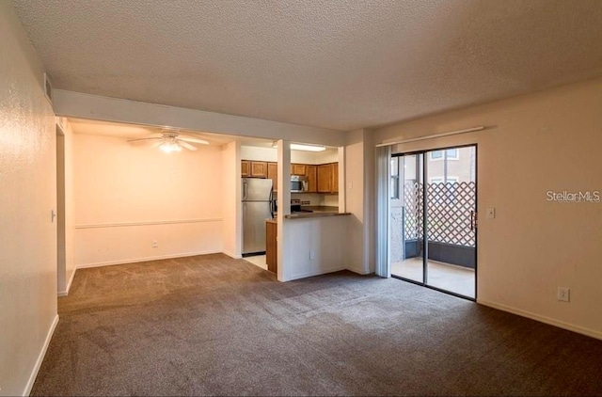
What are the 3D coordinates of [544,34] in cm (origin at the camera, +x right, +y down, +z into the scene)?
(165, -111, 212)

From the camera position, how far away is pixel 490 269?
3.75 m

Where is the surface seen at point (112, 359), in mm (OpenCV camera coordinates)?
(-1526, 1306, 2537)

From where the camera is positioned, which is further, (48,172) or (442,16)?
(48,172)

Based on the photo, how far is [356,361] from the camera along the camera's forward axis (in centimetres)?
251

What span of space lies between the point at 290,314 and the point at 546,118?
341 cm

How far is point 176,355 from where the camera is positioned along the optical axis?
2611 millimetres

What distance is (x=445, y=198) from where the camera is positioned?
4645 mm

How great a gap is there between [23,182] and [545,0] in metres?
3.44

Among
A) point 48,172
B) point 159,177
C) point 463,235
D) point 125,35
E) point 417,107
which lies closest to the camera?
point 125,35

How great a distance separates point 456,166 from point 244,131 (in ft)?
10.4

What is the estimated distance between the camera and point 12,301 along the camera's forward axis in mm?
1832

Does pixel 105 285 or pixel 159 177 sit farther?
pixel 159 177

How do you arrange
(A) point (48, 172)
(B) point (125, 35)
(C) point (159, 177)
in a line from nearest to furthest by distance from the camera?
(B) point (125, 35) < (A) point (48, 172) < (C) point (159, 177)

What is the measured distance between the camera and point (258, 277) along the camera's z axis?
16.1ft

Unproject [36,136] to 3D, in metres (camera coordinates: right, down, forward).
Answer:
(-2.10, -0.49, 2.49)

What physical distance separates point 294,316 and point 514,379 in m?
1.97

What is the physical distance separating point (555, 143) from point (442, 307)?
2120 millimetres

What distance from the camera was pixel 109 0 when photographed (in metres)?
1.77

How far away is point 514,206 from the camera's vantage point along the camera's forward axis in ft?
11.6

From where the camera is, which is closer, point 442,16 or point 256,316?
point 442,16

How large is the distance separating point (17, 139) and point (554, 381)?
3.98 m

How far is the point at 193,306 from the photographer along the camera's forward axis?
12.2 feet
